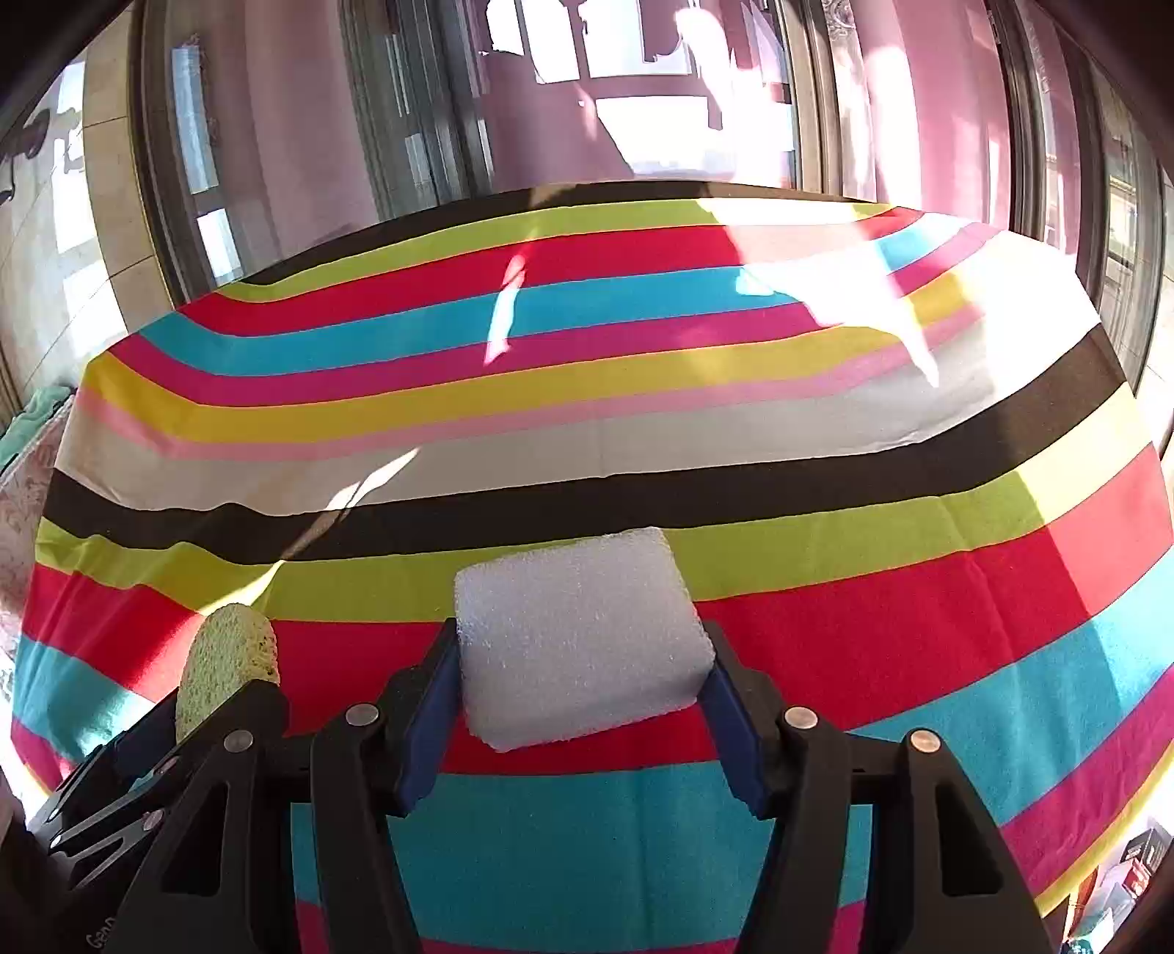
The white rectangular foam block at (585, 637) is fixed in place; which horizontal direction should the cloth at (874, 422) be shifted to reach it?
(A) left
(B) right
=> A
Tell me whether the cloth at (874, 422) has to head closer to the camera or farther from the camera to reach the white rectangular foam block at (585, 637).
(A) closer
(B) farther
=> A
Locate the white rectangular foam block at (585, 637) first; is the sponge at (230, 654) on its left or right side in the image?
(A) right
(B) left
=> B
With the cloth at (874, 422) as the fixed target, is the sponge moved down or up in the image?
(A) down
(B) up
=> B
